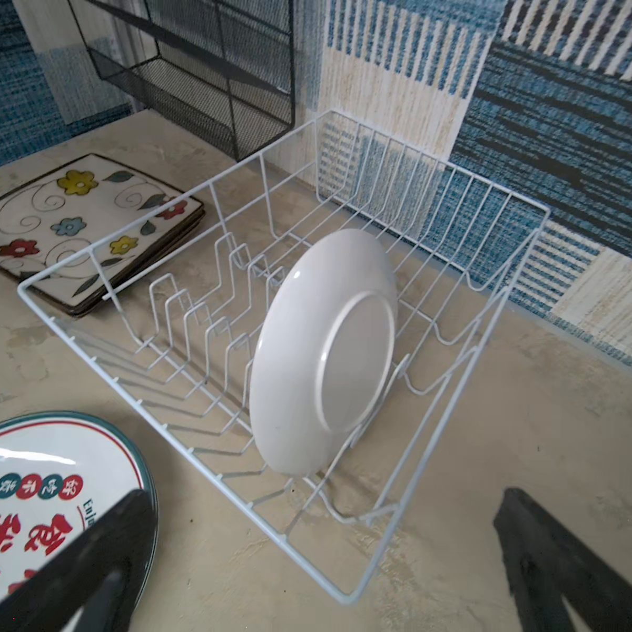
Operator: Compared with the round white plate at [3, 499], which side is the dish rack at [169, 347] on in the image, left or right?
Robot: right
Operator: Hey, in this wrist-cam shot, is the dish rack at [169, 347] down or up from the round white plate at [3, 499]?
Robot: up
